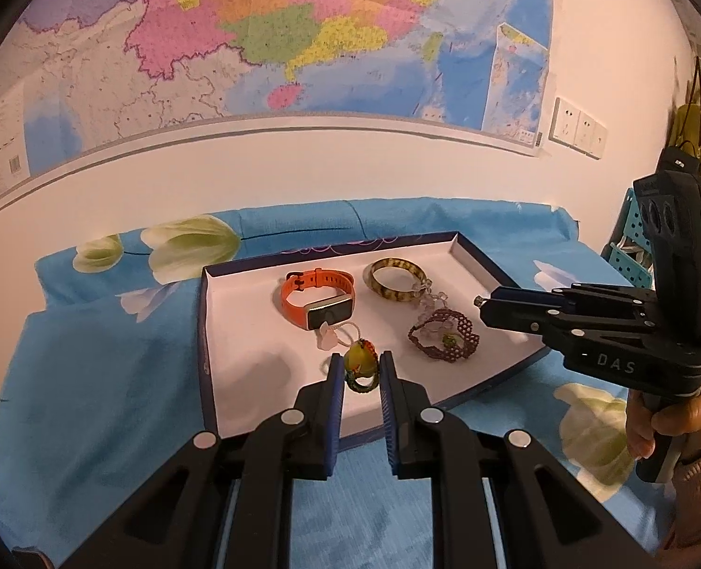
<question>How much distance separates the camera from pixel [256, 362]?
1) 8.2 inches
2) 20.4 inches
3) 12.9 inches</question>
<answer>1</answer>
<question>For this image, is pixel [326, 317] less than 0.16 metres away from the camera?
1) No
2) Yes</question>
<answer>1</answer>
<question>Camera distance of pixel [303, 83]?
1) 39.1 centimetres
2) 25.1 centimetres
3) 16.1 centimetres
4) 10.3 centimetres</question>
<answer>2</answer>
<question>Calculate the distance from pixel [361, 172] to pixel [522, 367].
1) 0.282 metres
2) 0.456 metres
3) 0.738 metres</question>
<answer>1</answer>
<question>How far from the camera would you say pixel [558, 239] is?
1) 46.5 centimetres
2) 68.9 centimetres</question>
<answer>1</answer>
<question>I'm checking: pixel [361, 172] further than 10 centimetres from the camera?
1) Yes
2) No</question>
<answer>1</answer>
